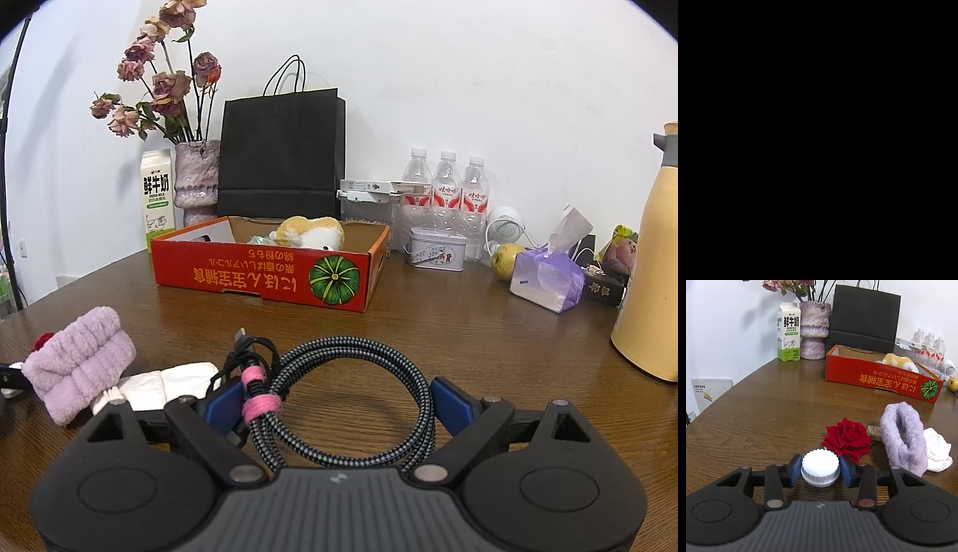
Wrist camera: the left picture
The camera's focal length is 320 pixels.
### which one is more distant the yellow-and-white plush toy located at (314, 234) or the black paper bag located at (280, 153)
The black paper bag is further away.

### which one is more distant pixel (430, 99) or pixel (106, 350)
Pixel (430, 99) is further away.

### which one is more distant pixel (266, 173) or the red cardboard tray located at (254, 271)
Pixel (266, 173) is further away.

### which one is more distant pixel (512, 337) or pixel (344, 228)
Pixel (344, 228) is further away.

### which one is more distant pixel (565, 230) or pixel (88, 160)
Pixel (88, 160) is further away.

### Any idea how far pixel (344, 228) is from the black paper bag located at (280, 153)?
About 19.6 centimetres.

